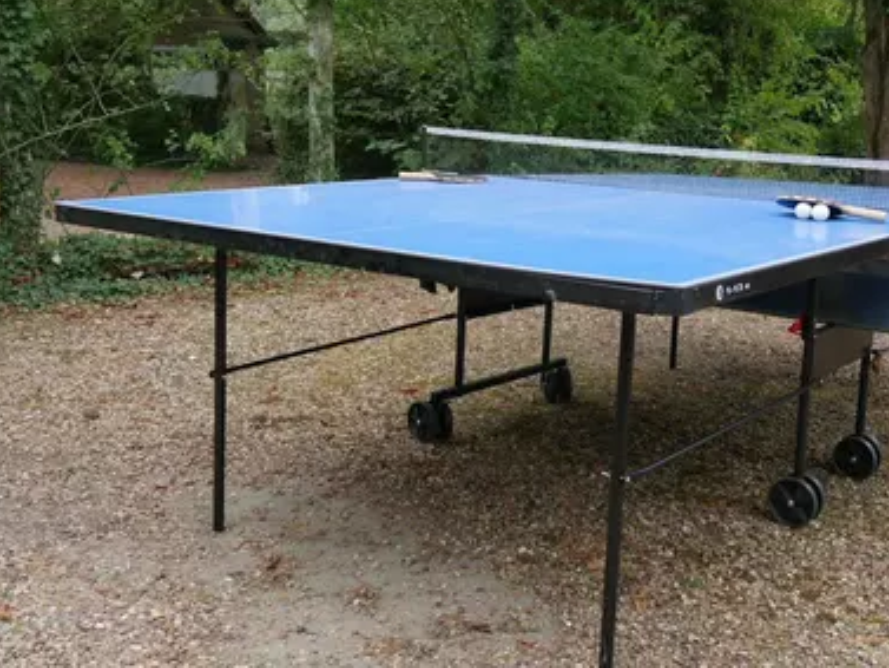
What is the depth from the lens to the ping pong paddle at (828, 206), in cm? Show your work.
Opposite edges: (776, 203), (887, 215)
Physical size across the line of sight ~ 39.1 cm
Size in the image = sqrt((887 - 776)**2 + (215 - 203)**2) = 112 px
Focal length ~ 1080 px
Depth = focal length * physical size / size in the image = 1080 * 39.1 / 112 = 377.0 cm
